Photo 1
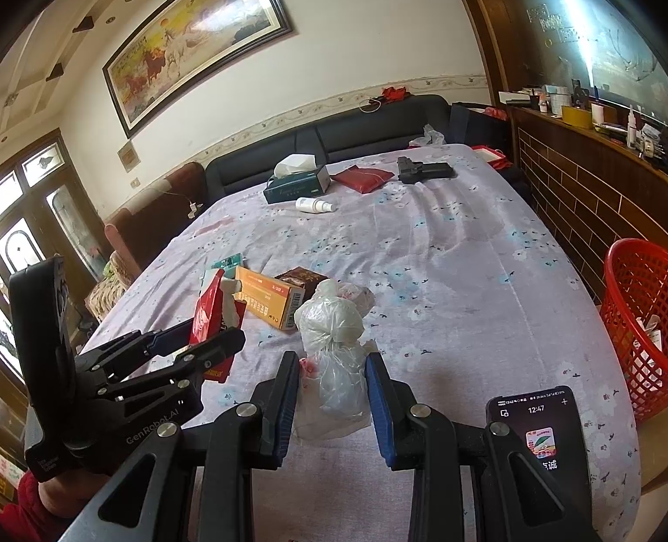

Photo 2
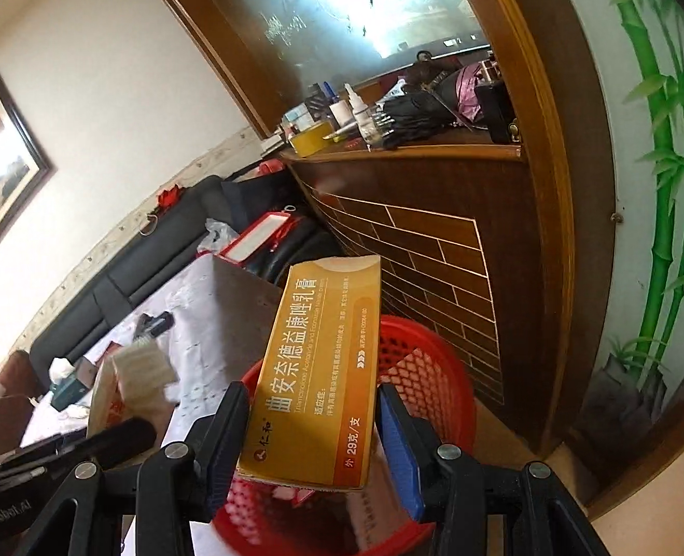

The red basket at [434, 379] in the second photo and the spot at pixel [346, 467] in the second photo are 13.7 cm apart.
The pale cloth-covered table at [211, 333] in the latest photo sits 43.8 cm from the camera.
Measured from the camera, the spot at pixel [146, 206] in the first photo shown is 146.6 cm away.
